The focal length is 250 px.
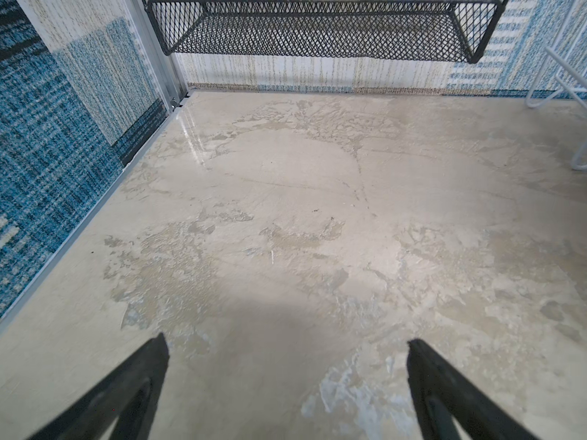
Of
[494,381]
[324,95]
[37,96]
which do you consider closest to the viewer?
[494,381]

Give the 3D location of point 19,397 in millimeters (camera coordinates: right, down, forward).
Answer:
(-171, 104, 150)

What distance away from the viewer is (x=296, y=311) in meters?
0.177

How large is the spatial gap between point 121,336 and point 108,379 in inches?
5.12

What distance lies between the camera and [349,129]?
1.001ft

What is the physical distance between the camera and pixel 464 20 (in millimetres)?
269

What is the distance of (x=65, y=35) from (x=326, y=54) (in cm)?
28.6

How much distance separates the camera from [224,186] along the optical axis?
10.05 inches

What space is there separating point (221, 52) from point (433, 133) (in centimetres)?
25.8

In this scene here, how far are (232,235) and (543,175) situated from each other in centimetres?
30.3

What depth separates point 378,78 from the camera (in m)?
0.372

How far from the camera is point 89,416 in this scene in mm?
58

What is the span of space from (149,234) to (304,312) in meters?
0.155

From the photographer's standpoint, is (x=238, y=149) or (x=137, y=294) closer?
(x=137, y=294)

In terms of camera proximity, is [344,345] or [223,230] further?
[223,230]

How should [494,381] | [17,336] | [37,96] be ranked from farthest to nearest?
[37,96] → [17,336] → [494,381]

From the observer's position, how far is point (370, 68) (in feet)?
1.194

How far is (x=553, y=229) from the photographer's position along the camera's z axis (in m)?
0.210

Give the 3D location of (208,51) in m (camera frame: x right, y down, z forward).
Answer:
(-0.095, -0.175, 0.265)

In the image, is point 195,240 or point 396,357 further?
point 195,240

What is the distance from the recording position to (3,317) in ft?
0.755

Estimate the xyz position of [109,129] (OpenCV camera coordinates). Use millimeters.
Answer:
(-251, -115, 323)

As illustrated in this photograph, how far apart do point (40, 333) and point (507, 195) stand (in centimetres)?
39.7
